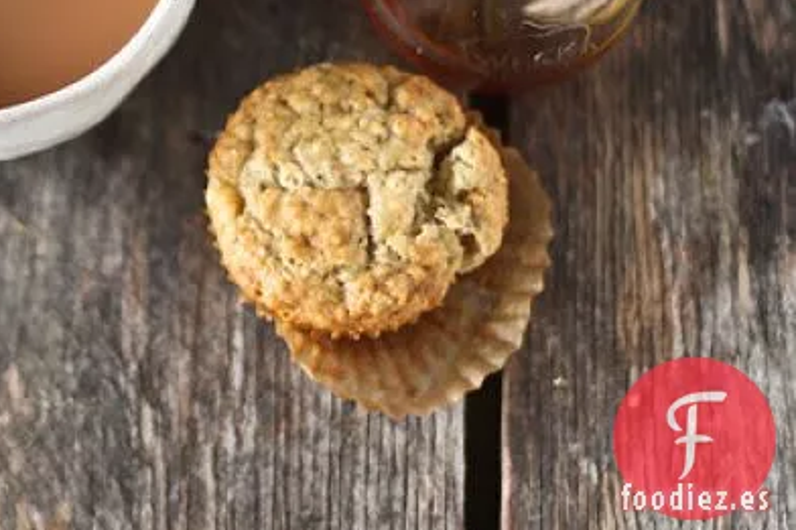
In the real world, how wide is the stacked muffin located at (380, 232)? I'd put it at 66 millimeters.
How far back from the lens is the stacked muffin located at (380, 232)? Its depth is about 550 millimeters.
